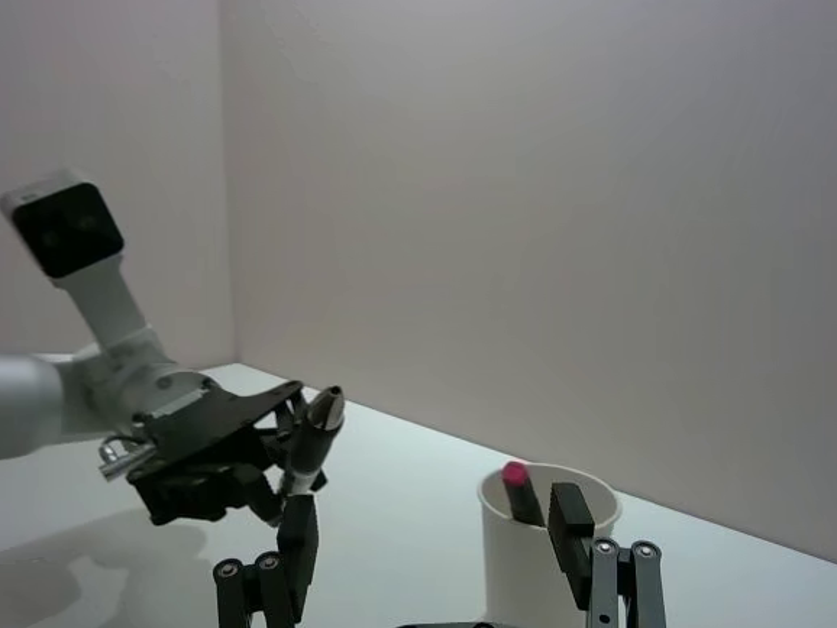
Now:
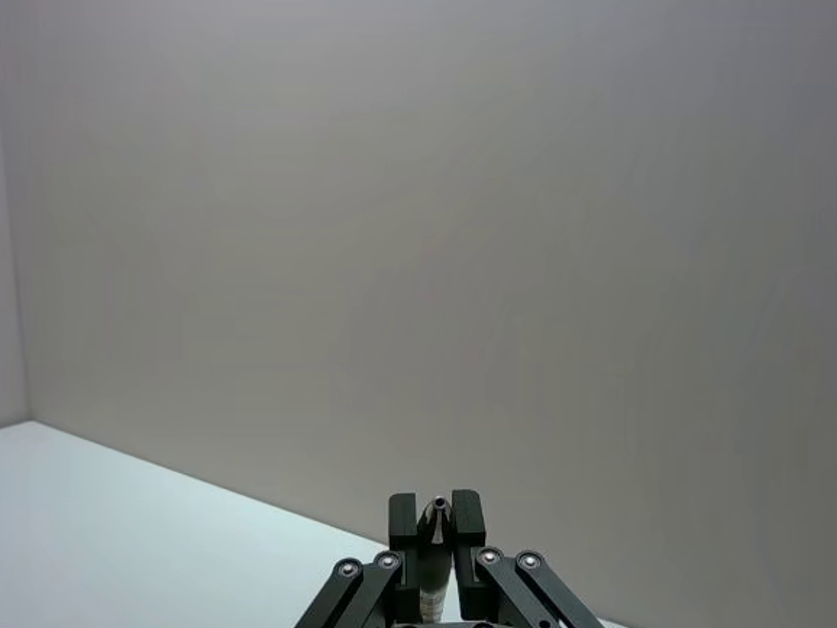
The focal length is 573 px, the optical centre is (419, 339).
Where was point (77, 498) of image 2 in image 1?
hidden
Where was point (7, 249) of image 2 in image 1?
[226, 221]
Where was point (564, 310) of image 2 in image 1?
[706, 250]
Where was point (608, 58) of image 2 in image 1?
[756, 22]
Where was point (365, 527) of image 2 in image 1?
[517, 449]
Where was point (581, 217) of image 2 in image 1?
[725, 166]
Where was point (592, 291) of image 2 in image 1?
[734, 232]
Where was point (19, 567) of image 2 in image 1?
hidden
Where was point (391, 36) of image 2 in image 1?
[555, 21]
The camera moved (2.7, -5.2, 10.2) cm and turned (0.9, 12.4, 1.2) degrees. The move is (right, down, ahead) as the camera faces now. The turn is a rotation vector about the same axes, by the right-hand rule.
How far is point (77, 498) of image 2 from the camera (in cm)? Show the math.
Same point in image 1: hidden, so can't triangulate
Depth ~ 61.3 cm
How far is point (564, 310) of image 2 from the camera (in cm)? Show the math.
Same point in image 1: (706, 250)
Lens distortion: small
With the camera's turn undone = (706, 250) rotated by (-0.9, -12.4, -1.2) degrees = (562, 261)
Shift in y = 261 - 310 = -49 px
Pixels from centre = 261 - 339 = -78 px
Depth = (focal length * move down - pixels from centre * move ahead) / shift = (573 * (-5.2) - (-78) * 10.2) / (-49) = (-2979.6 - (-795.6)) / (-49) = -2184 / (-49) = 44.6 cm
